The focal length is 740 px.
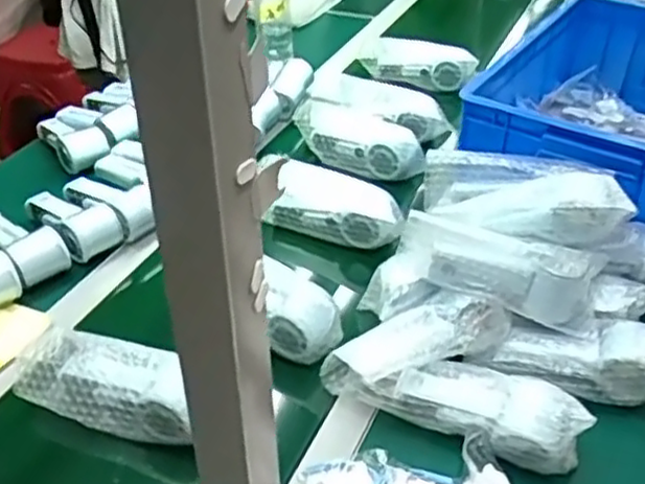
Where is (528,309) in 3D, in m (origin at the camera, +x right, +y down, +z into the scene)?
(0.203, 0.067, 0.726)

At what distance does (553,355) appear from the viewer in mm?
708

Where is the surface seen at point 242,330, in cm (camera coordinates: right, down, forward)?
(-4.2, 4.7, 38.6)

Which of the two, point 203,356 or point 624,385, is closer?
point 203,356

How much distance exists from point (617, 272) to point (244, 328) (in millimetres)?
515

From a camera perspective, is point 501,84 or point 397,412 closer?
point 397,412

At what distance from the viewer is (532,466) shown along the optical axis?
64.4cm

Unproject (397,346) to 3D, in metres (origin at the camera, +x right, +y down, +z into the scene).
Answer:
(0.072, 0.100, 0.701)

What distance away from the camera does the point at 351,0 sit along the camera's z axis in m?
1.715

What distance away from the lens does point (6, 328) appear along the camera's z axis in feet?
2.635

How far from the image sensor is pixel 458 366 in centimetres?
69.2

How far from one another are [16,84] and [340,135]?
1.347 metres

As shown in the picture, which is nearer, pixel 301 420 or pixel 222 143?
pixel 222 143

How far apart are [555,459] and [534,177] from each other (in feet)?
1.045

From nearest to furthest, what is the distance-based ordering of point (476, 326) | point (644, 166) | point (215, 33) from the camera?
point (215, 33) < point (476, 326) < point (644, 166)

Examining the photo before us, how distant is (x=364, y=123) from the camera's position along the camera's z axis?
1045mm

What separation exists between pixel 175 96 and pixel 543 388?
448 mm

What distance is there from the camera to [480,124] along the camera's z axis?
34.65 inches

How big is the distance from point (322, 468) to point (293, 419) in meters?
0.167

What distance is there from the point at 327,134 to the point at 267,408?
68.3 cm

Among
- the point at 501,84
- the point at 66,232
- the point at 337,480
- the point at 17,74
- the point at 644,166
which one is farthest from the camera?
the point at 17,74

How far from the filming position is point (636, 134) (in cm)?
104.1

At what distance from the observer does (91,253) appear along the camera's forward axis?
88.8 cm
